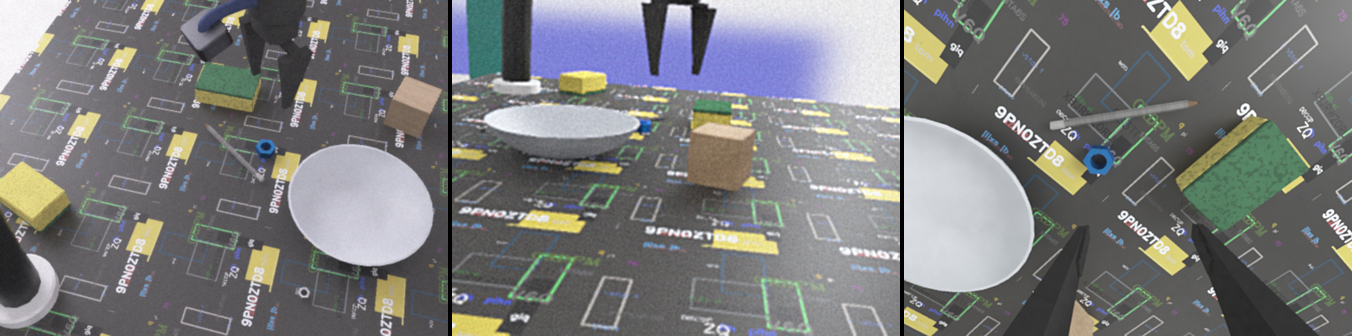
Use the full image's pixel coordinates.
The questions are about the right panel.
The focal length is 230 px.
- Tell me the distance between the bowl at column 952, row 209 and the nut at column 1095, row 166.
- The real-world distance between the bowl at column 952, row 209 and the nut at column 1095, row 166 is approximately 168 mm.
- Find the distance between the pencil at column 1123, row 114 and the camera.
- The pencil at column 1123, row 114 has a depth from the camera of 208 mm.
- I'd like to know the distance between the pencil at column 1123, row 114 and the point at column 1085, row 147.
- A straight line from the pencil at column 1123, row 114 to the point at column 1085, row 147 would be 52 mm long.
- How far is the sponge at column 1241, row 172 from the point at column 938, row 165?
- The vector from the sponge at column 1241, row 172 to the point at column 938, row 165 has a length of 293 mm.
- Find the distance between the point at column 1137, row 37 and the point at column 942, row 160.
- The estimated distance from the point at column 942, row 160 to the point at column 1137, row 37 is 223 mm.
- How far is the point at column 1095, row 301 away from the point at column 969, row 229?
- Straight-line distance, the point at column 1095, row 301 to the point at column 969, row 229: 180 mm.
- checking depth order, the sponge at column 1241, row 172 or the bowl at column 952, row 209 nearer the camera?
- In the comparison between the sponge at column 1241, row 172 and the bowl at column 952, row 209, the closer to the camera is the sponge.
